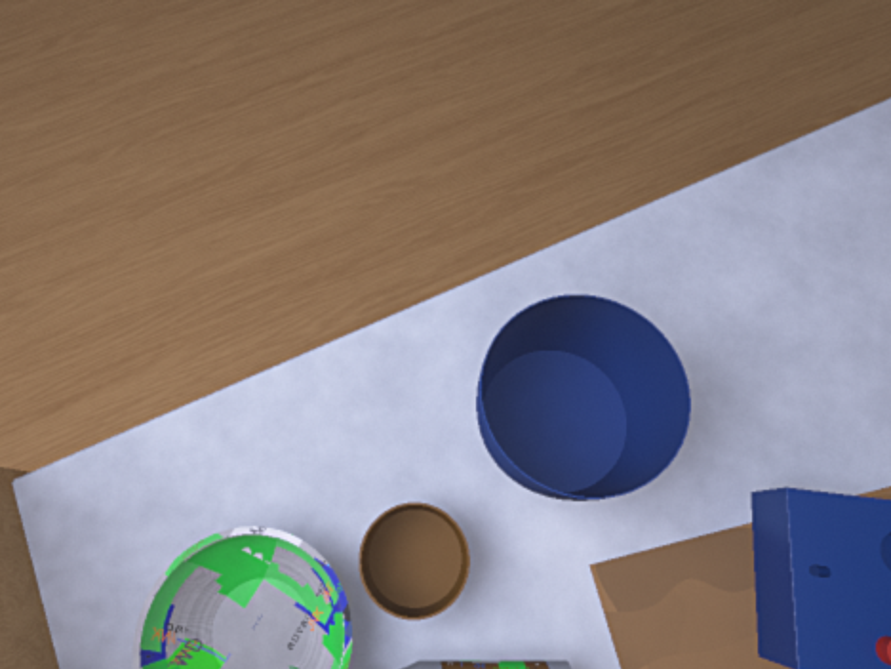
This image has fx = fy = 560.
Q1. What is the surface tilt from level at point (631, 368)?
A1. roughly 82 degrees

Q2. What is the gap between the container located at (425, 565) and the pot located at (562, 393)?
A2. roughly 49 mm

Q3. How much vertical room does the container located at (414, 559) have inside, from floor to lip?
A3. roughly 39 mm

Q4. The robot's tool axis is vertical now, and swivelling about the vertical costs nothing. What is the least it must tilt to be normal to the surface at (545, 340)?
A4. roughly 79 degrees

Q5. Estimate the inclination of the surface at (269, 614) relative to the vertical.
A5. roughly 90 degrees

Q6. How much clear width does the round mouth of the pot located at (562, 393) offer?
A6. roughly 136 mm

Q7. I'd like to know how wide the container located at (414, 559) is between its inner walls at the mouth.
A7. roughly 74 mm

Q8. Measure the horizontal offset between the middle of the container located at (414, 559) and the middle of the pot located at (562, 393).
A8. roughly 155 mm

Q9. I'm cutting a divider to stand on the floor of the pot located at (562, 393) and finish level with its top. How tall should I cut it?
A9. roughly 92 mm

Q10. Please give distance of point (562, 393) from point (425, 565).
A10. roughly 175 mm

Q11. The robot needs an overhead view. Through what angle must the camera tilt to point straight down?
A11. roughly 20 degrees

